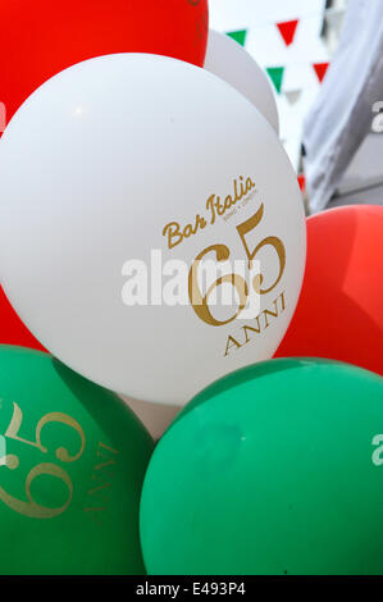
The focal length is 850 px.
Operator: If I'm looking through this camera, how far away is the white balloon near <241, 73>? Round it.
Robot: It's roughly 32 in from the lens.
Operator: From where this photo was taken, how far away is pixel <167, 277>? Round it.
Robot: Estimated at 21 in.
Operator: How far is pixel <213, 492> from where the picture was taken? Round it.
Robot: It's 20 in away.
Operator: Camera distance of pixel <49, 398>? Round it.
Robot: 22 in.
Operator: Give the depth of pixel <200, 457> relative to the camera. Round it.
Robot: Approximately 20 in.
